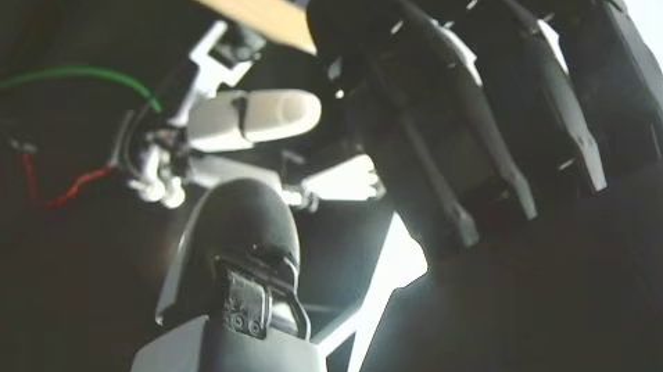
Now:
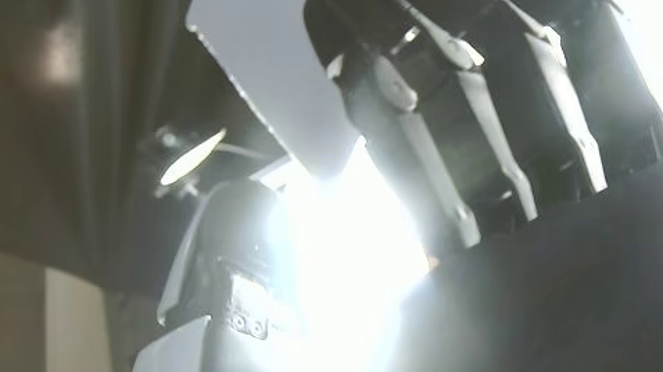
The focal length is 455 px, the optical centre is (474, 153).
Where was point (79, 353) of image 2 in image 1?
out of view
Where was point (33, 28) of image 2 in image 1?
[148, 234]
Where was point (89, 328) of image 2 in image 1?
out of view
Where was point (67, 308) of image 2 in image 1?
out of view
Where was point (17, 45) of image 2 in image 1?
[136, 250]
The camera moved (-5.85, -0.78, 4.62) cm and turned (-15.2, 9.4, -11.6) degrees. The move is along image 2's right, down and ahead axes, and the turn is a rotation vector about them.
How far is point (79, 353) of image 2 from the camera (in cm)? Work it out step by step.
Same point in image 1: out of view, so can't triangulate
Estimated depth: about 173.7 cm
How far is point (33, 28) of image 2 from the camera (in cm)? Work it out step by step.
Same point in image 1: (148, 234)
Lens distortion: too large to triangulate
Estimated depth: about 65.5 cm
